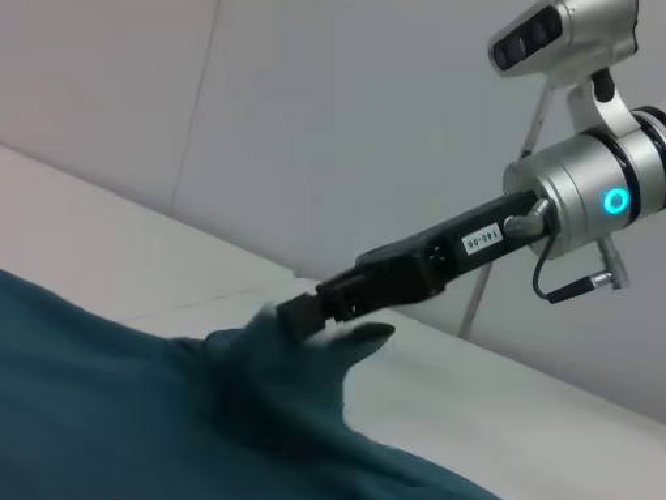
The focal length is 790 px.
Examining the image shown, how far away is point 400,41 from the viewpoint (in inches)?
31.89

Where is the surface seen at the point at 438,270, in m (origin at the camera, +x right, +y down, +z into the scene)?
(0.058, 0.012, 0.438)

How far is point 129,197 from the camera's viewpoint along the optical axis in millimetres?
966

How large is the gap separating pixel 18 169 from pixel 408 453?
0.661m

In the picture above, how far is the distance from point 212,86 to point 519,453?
0.539 metres

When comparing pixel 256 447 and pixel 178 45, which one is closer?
pixel 256 447

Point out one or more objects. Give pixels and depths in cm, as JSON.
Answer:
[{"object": "pale wall", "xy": [329, 101], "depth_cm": 84.8}]

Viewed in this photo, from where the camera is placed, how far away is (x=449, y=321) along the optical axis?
0.820 metres

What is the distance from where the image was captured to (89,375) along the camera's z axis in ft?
1.600

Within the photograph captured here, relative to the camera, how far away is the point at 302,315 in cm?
45.9

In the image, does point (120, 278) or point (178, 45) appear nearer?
point (120, 278)

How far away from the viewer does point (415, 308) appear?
0.832 metres

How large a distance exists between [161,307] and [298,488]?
0.899ft

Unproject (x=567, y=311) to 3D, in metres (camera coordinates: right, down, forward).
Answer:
(0.229, 0.060, 0.774)

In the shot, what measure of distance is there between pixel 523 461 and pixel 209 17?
591mm

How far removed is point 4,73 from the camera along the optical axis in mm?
1016

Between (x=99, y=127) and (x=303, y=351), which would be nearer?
(x=303, y=351)

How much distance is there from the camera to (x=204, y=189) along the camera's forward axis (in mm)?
923
